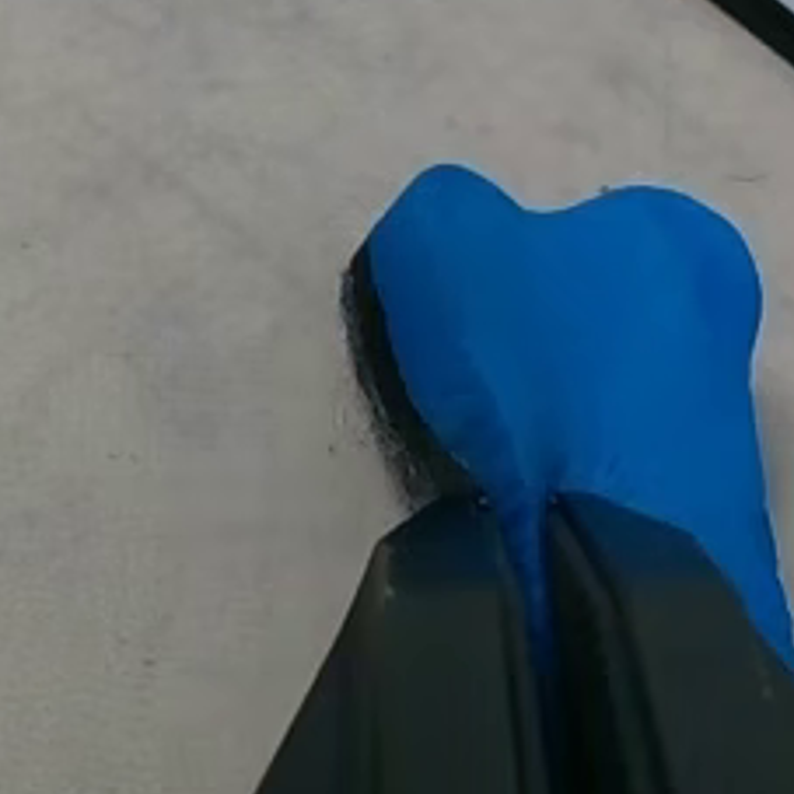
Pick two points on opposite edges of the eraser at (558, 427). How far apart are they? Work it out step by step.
Real span ≈ 3.4 cm
Opposite edges: (388, 448), (753, 405)
Span in pixels = √((753 − 388)² + (448 − 405)²) = 368 px
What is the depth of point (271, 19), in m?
0.159
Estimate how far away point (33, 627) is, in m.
0.110
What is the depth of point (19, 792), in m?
0.102
